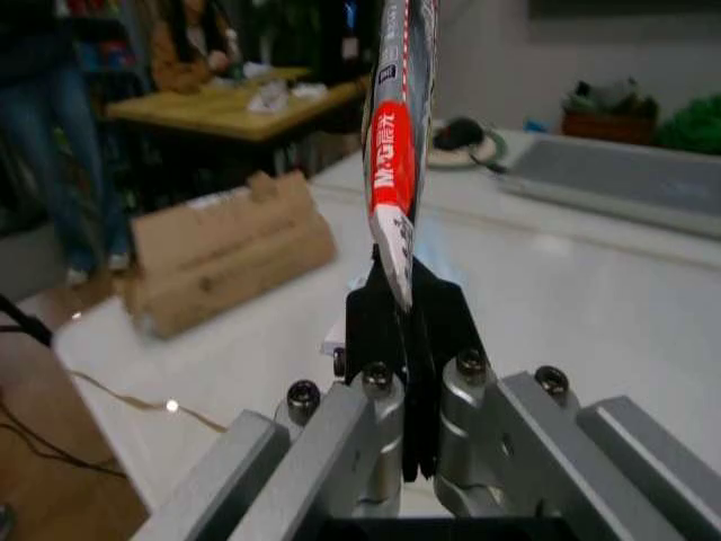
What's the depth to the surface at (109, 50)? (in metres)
2.31 m
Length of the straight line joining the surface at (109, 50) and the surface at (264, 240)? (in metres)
2.59 m
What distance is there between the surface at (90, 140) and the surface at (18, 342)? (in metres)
0.84 m
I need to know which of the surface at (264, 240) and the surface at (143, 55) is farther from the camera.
the surface at (143, 55)
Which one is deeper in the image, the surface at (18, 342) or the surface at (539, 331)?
the surface at (18, 342)
